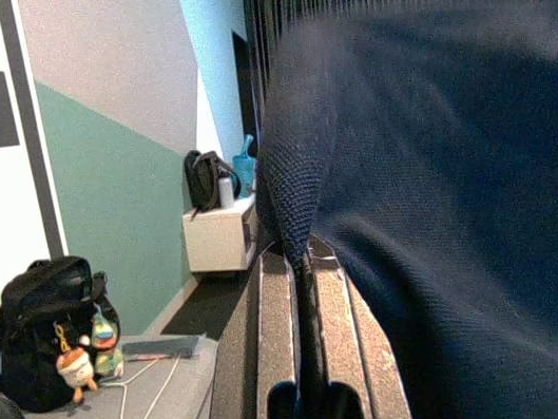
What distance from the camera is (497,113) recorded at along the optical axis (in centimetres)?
13.9

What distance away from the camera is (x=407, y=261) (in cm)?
10.0

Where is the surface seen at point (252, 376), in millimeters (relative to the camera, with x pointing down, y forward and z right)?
(26, 67, -4)

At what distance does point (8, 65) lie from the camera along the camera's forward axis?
3.479 feet

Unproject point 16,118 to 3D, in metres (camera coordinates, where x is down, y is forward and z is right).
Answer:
(-0.238, 1.080, -0.688)

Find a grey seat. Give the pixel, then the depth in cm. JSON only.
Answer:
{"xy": [114, 414], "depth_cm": 91.6}

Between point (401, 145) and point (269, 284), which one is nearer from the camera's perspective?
point (269, 284)

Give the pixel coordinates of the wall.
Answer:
(118, 160)

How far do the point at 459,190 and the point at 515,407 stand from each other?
67 mm

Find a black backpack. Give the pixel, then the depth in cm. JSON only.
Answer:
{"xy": [45, 330], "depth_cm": 93.1}

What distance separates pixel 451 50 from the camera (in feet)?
0.45

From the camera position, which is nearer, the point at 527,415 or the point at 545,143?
the point at 527,415

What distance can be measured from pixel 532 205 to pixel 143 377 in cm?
108.7

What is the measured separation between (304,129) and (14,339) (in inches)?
40.20

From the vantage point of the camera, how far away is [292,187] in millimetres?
90

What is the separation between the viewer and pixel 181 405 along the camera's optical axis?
0.96 metres

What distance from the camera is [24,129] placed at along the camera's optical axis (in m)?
1.11

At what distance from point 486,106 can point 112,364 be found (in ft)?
3.56

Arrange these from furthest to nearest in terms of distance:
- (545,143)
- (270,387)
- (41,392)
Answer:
(41,392), (545,143), (270,387)

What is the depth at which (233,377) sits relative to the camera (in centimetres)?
6.8
